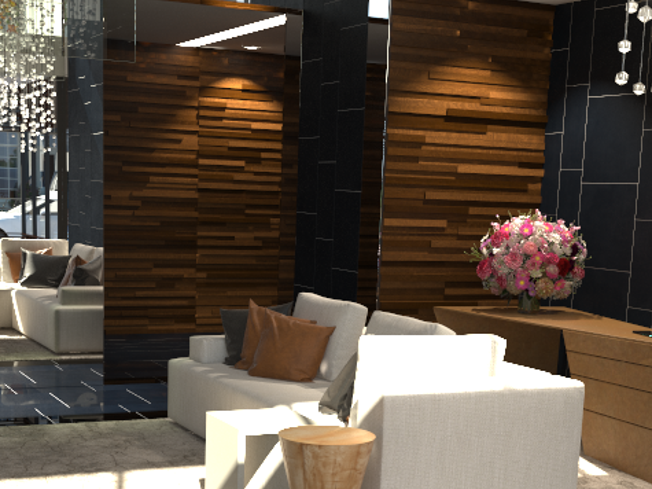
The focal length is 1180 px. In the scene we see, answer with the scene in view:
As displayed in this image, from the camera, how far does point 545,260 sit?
747 cm

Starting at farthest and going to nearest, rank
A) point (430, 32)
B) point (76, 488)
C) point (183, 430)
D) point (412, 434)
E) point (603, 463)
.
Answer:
point (430, 32), point (183, 430), point (603, 463), point (76, 488), point (412, 434)

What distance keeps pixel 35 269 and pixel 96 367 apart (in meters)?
0.84

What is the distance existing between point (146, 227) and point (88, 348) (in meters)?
3.32

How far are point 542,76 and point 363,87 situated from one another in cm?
129

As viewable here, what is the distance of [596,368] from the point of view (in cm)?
672

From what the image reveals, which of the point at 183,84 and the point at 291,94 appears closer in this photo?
the point at 291,94

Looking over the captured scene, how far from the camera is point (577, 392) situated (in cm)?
524

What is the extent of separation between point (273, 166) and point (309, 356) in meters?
6.03

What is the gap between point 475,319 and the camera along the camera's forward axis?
807 cm

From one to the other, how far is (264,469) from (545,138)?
4200mm

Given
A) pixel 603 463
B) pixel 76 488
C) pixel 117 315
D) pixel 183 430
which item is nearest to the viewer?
pixel 76 488

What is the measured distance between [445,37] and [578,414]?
3.68 meters

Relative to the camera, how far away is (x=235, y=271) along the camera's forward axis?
12.3m

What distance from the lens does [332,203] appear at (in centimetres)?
877

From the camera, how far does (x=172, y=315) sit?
12.0 m

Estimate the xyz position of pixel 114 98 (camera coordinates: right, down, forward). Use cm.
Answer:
(-202, -136, 1165)

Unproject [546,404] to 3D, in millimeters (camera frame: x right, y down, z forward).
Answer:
(973, 702, 5163)

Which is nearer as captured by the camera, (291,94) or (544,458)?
(544,458)

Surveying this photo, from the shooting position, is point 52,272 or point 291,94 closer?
point 52,272

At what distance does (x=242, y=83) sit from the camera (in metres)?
12.2

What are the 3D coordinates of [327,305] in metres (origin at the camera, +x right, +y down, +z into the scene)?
(0.01, 0.35, 6.80)

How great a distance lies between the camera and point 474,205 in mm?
8424
